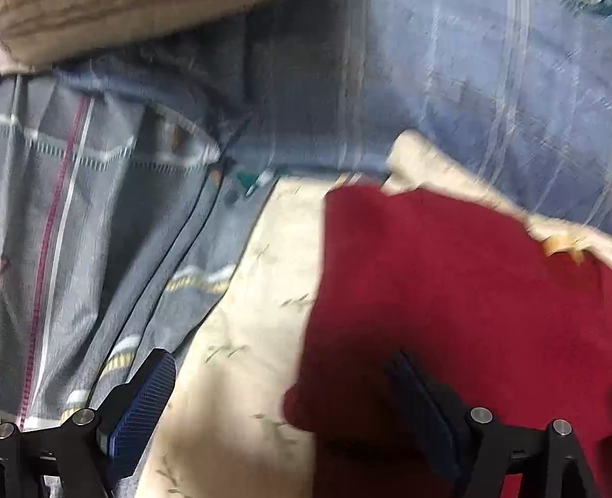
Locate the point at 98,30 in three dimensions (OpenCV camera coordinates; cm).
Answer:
(-15.3, -17.2, 15.7)

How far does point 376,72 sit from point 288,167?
13.0 centimetres

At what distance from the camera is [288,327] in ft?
0.541

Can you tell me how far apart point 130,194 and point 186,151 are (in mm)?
81

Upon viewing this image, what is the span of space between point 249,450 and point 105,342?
0.099 meters

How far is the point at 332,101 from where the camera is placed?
0.268m

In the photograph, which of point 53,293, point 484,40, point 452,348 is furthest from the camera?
point 484,40

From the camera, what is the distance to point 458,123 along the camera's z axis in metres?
0.243

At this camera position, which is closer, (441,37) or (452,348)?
(452,348)

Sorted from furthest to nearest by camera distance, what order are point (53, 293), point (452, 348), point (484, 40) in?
point (484, 40), point (53, 293), point (452, 348)

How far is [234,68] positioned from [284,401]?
0.280m

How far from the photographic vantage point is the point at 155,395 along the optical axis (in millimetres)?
87

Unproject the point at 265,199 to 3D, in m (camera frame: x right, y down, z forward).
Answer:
(-0.033, -0.040, 0.251)

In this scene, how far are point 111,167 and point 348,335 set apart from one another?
201 millimetres

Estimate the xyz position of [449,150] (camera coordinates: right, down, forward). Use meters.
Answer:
(0.133, -0.090, 0.256)

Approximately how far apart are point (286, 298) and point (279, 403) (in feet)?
0.211

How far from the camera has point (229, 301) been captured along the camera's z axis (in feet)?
0.606

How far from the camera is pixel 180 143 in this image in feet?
0.855

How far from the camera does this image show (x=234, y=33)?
24.3 centimetres

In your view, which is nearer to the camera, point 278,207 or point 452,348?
point 452,348

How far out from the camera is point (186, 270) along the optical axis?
0.647 feet

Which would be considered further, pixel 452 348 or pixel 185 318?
pixel 185 318

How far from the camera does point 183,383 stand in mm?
145
